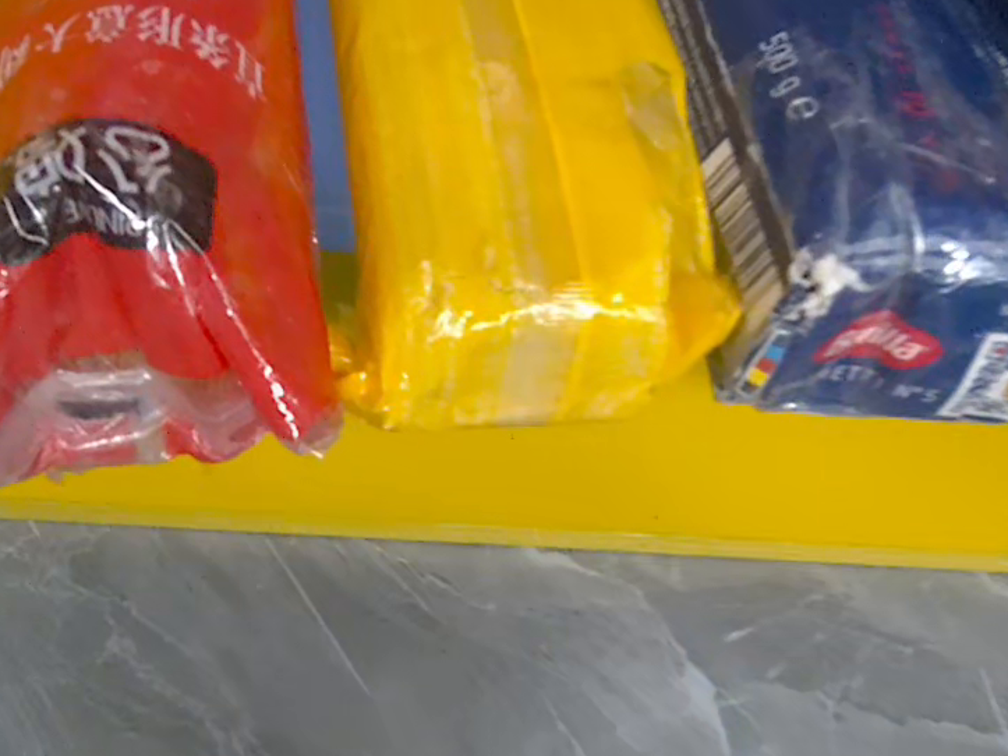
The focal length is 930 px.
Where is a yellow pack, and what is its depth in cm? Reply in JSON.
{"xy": [544, 289], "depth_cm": 15.7}
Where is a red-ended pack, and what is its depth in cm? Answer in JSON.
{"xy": [126, 311], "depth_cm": 14.8}
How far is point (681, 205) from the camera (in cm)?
16.3
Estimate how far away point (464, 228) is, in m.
0.161
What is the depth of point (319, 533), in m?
0.326
